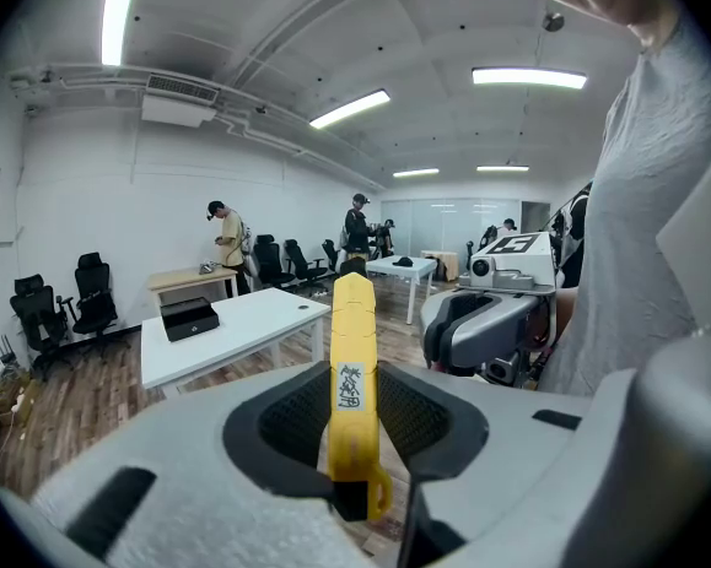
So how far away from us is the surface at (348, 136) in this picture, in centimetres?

Around 386.8 centimetres

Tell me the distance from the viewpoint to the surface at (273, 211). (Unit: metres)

Around 3.272 metres

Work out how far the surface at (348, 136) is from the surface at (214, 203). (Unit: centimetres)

Around 370.1 centimetres

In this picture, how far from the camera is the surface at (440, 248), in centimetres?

Around 560.1 centimetres

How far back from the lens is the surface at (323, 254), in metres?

Around 4.729 metres

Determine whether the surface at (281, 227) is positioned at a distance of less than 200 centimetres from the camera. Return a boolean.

False

